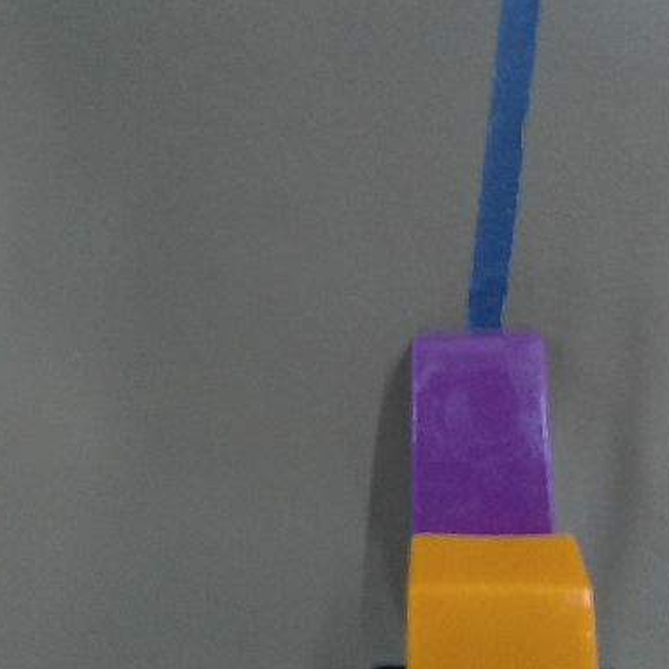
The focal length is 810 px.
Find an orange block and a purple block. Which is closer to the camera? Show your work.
Orange block: at (499, 610), depth ~ 13.1 cm
Purple block: at (480, 427), depth ~ 18.0 cm
Depths: 13.1 < 18.0
Answer: orange block
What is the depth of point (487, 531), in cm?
17.4
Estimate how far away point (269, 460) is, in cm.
21.1
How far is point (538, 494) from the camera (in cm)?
17.6
